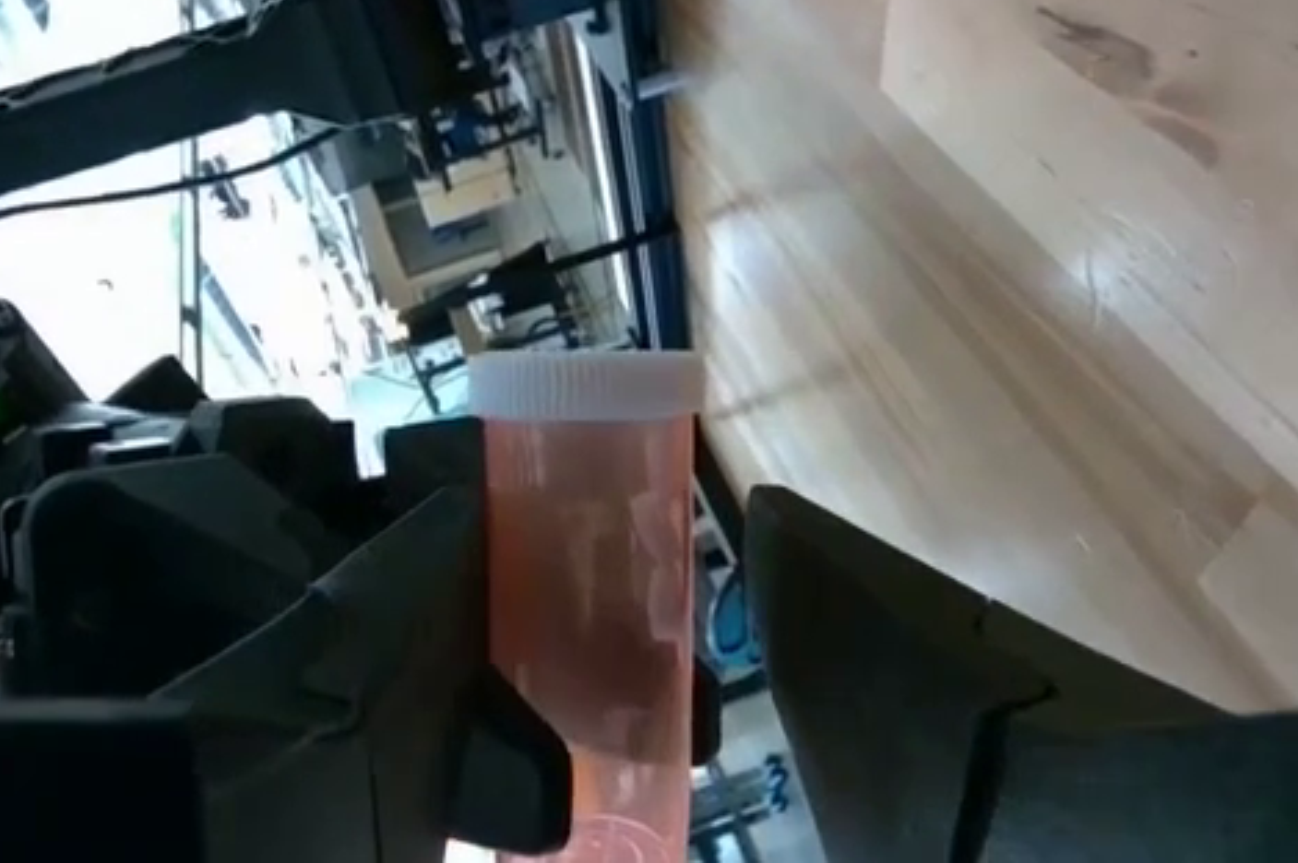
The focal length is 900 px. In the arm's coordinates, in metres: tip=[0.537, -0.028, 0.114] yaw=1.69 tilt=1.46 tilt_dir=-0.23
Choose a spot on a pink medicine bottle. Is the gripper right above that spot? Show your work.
Pink medicine bottle: pixel (588, 590)
Where the gripper would land: right of the picture
Gap right in the picture ≈ 0.003 m
Gap up in the picture ≈ 0.011 m
Picture right, in the arm's axes = (cos(yaw), sin(yaw)) = (cos(1.69), sin(1.69)) = (-0.119, 0.993)
Picture up, in the arm's axes = (-sin(yaw), cos(yaw)) = (-0.993, -0.119)
Move = gap right × picture right + gap up × picture up = 0.003 × (-0.119, 0.993) + 0.011 × (-0.993, -0.119) = (-0.011, 0.002) m
Goal = tip + move = (0.537, -0.028) + (-0.011, 0.002) = (0.526, -0.026) m
Length of the move = √((-0.011)² + 0.002²) = 0.011 m
Lined up (within 0.02 m)? 0.011 < 0.02, so yes
